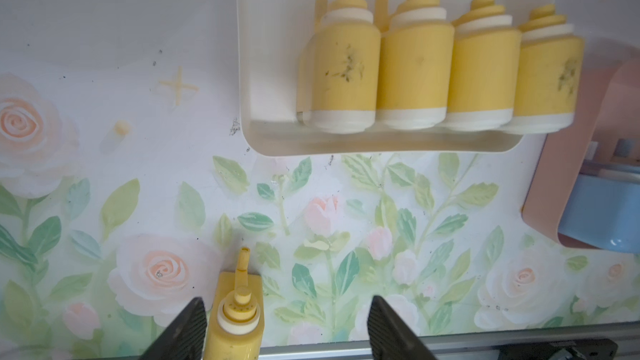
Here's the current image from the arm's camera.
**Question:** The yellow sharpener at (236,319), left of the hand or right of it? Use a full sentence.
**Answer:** Relative to the gripper, the yellow sharpener at (236,319) is on the left.

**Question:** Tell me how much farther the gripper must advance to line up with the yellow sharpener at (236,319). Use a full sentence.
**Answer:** For the fingertips to be even with the yellow sharpener at (236,319), the arm must advance 5.7 centimetres.

